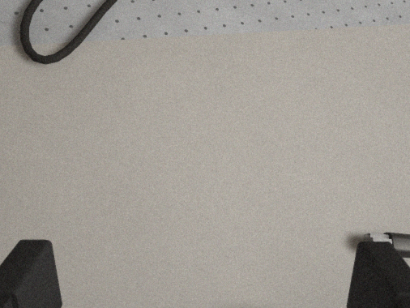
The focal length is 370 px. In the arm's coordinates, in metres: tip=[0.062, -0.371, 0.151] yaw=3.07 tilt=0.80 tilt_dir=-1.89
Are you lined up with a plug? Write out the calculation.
Plug: at (401, 243)
Where the gripper would land if lowered straight down: (153, 289)
Error right in the image ≈ 0.166 m
Error up in the image ≈ 0.031 m
Image right, in the arm's axes = (cos(yaw), sin(yaw)) = (cos(3.07), sin(3.07)) = (-0.997, 0.072)
Image up, in the arm's axes = (-sin(yaw), cos(yaw)) = (-0.072, -0.997)
Move = error right · image right + error up · image up = 0.166 · (-0.997, 0.072) + 0.031 · (-0.072, -0.997) = (-0.168, -0.019) m
Target = tip + move = (0.062, -0.371) + (-0.168, -0.019) = (-0.106, -0.390) m
Length of the move = √((-0.168)² + (-0.019)²) = 0.169 m
Lined up (within 0.02 m)? 0.169 ≥ 0.02, so no
